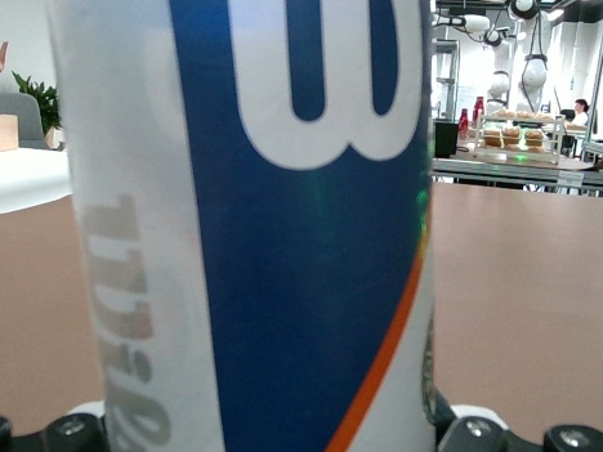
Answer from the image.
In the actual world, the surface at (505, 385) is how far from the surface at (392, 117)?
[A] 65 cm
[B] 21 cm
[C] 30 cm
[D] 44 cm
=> C
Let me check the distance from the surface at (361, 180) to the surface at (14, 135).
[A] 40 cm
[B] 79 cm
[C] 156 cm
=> C
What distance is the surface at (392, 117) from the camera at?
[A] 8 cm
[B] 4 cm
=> A
